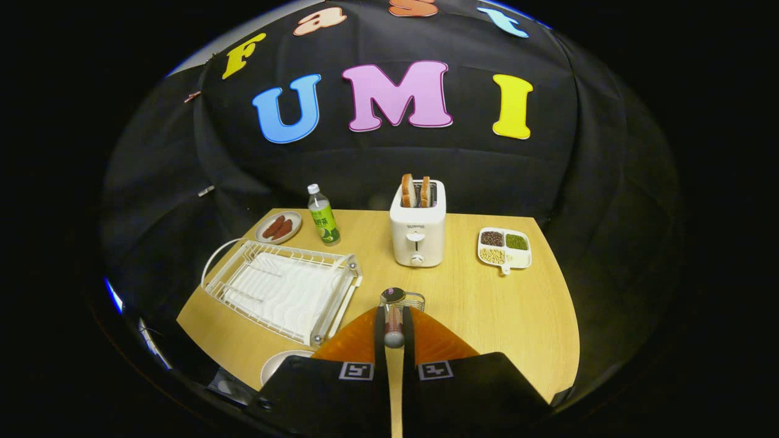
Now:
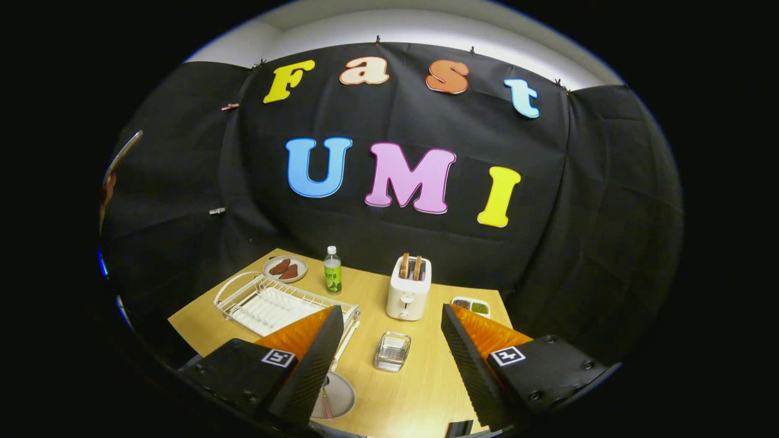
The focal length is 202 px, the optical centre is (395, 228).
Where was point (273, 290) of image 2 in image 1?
[264, 256]
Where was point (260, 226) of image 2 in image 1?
[252, 191]
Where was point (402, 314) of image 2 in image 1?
[414, 260]
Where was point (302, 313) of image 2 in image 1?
[295, 276]
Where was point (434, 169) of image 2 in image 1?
[425, 79]
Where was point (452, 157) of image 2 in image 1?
[443, 66]
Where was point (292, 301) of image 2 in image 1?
[284, 264]
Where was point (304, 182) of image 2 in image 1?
[279, 129]
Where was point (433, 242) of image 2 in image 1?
[443, 163]
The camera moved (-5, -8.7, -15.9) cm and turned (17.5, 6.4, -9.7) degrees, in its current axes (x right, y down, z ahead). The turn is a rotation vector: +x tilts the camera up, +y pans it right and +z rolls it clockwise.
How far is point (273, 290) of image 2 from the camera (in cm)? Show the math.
Match in image 1: (264, 256)
Lens distortion: too large to triangulate
Depth ≈ 62.1 cm
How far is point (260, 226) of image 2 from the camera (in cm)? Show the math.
Match in image 1: (252, 191)
Lens distortion: too large to triangulate
Depth ≈ 97.3 cm
